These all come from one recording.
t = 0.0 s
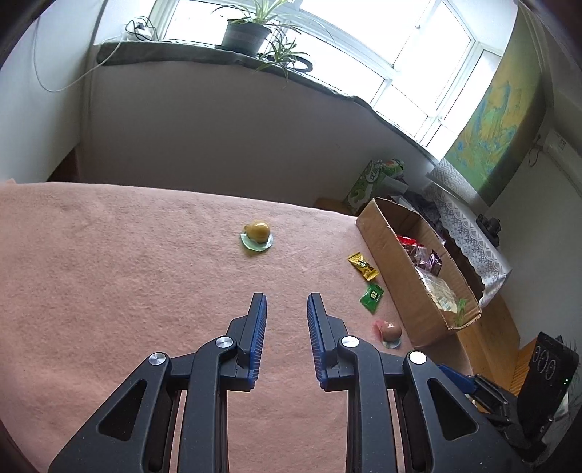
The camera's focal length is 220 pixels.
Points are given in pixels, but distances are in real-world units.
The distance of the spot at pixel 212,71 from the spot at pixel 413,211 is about 0.61 m.
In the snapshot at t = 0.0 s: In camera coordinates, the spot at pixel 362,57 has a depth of 1.07 m.
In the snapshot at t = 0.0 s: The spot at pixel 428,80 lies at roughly 1.25 m from the camera.
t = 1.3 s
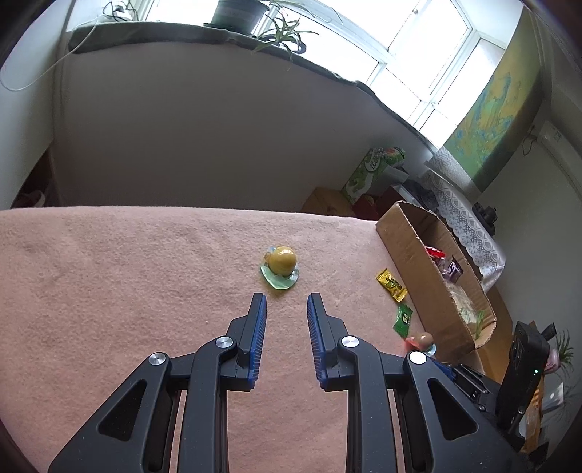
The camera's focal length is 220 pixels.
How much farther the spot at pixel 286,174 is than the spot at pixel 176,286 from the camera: 0.61 m.
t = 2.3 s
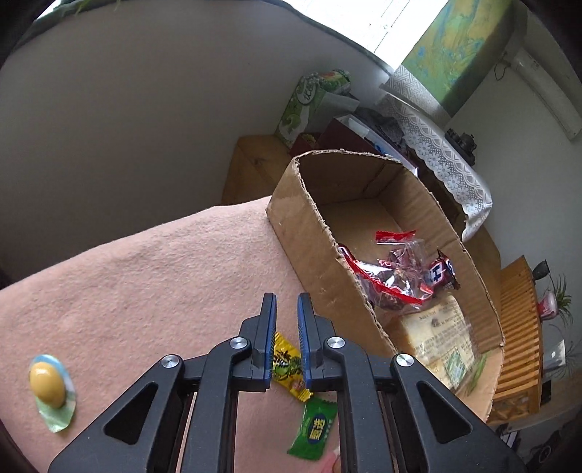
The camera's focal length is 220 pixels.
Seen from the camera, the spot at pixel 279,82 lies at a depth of 0.53 m.
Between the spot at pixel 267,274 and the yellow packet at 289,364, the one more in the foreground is the yellow packet at 289,364.
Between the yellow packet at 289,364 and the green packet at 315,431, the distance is 0.05 m.
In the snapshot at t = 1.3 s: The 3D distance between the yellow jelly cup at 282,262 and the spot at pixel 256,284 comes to 0.03 m.
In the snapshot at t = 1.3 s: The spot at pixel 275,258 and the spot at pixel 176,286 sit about 0.09 m from each other.
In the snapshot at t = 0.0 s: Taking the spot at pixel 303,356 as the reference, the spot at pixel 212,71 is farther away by 0.26 m.
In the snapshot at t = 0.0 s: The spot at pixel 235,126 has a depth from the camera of 0.60 m.
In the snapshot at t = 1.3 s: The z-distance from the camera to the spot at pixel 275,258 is 0.20 m.
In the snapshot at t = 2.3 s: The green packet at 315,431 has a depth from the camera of 0.10 m.
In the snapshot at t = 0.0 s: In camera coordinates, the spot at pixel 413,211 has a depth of 0.41 m.
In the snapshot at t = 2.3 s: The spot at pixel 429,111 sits 1.09 m from the camera.
